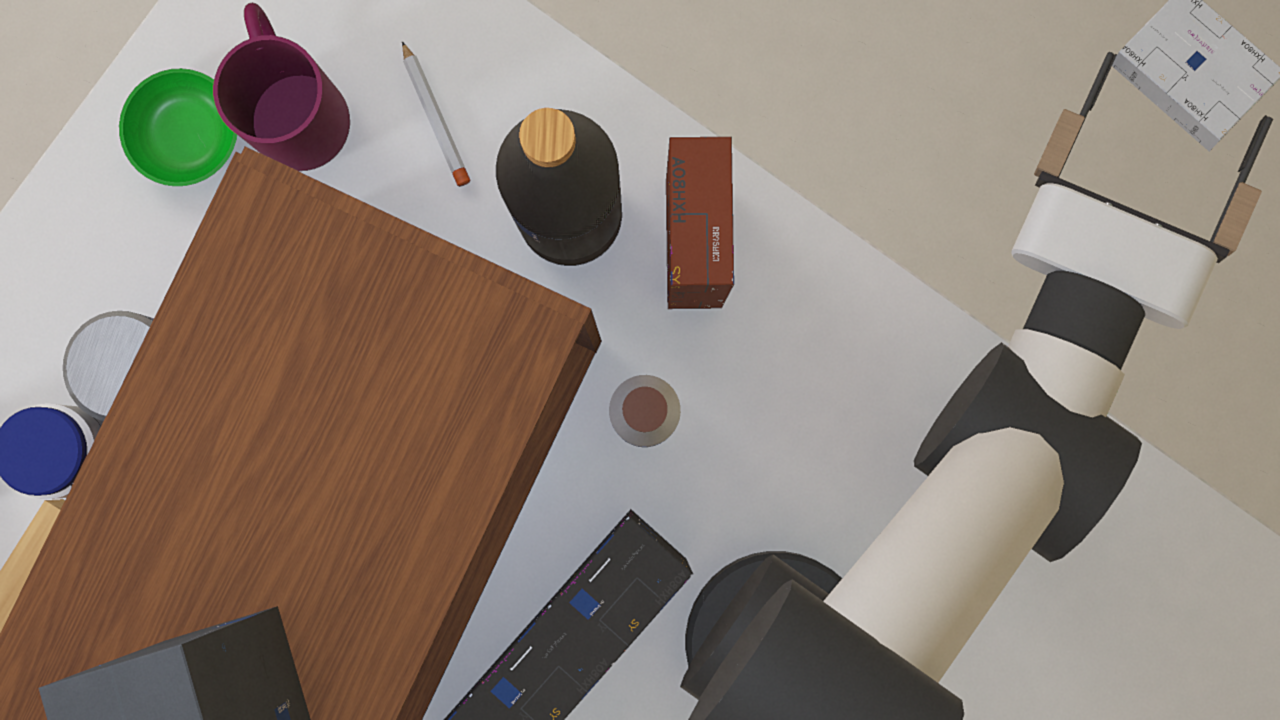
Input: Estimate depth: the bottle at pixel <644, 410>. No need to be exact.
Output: 113 centimetres
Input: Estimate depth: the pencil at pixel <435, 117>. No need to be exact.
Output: 124 centimetres
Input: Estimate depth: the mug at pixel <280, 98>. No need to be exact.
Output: 124 centimetres
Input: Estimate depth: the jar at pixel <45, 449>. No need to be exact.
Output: 111 centimetres
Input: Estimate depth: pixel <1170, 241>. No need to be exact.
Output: 110 centimetres
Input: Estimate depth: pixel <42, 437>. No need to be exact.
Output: 111 centimetres
